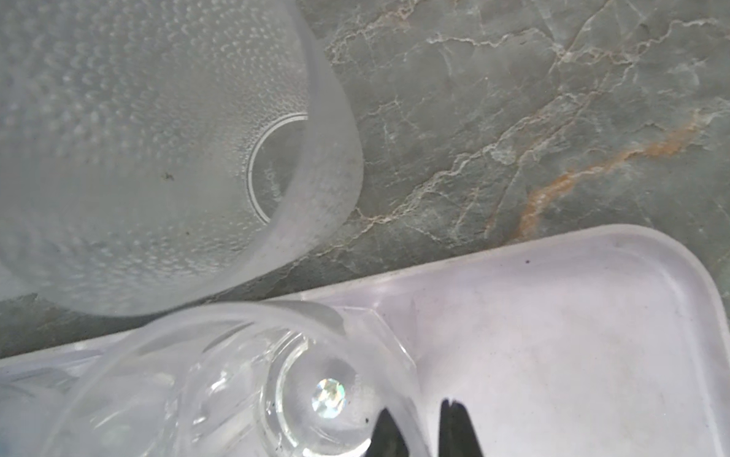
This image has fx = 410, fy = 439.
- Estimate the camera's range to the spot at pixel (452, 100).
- 0.170 meters
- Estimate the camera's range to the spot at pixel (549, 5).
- 0.161 meters
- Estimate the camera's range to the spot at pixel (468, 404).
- 0.165 meters
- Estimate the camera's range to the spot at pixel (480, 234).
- 0.167 meters
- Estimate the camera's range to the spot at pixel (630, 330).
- 0.151 meters
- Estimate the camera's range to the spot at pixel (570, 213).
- 0.159 meters
